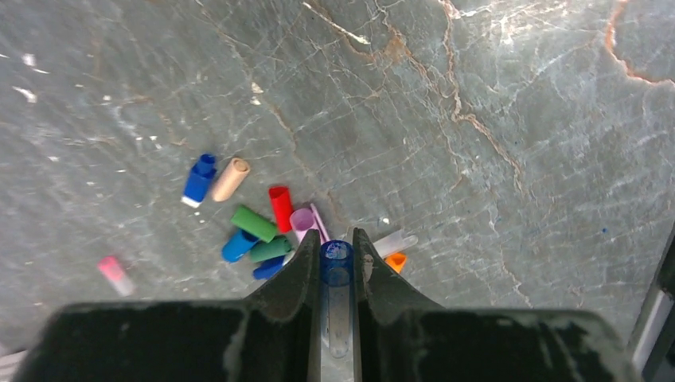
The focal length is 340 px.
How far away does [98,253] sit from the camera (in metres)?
0.290

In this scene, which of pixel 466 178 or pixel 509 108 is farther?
pixel 466 178

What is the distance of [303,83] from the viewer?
17.3 cm

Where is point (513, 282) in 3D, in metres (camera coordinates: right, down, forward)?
(0.119, 0.063, 0.239)

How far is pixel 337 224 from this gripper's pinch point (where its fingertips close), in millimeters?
80

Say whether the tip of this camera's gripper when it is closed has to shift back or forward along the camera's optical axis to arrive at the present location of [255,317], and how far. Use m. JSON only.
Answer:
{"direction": "back", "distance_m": 0.116}

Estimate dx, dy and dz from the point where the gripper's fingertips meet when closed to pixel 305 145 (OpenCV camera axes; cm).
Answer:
(-1.9, -4.5, 4.6)

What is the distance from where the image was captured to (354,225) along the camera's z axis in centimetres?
22.8

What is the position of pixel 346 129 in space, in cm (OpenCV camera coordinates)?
(0.2, -3.4, 18.5)

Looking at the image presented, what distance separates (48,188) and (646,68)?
363 millimetres

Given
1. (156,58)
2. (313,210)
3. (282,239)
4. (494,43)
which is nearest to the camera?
(494,43)

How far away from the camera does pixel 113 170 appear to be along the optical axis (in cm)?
22.9

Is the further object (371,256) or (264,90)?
(264,90)

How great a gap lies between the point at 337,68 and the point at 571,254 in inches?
7.25

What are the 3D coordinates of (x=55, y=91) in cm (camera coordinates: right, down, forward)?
(-16.6, -5.8, 19.7)

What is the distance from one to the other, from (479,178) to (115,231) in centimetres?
27.0

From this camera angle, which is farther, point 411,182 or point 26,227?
point 26,227

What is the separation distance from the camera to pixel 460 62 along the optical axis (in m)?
0.156

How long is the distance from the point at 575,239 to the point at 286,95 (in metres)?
0.191

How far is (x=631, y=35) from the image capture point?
0.460 feet

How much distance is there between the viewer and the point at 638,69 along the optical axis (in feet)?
0.484

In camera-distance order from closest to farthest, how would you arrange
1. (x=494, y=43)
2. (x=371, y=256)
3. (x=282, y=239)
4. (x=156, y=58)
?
(x=371, y=256) → (x=494, y=43) → (x=156, y=58) → (x=282, y=239)

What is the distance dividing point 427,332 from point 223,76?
17.6 centimetres

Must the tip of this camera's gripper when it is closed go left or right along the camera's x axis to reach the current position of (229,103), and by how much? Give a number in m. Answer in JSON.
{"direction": "left", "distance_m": 0.059}

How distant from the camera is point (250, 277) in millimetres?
280

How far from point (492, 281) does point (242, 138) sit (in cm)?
19.3

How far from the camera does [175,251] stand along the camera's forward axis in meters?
0.273
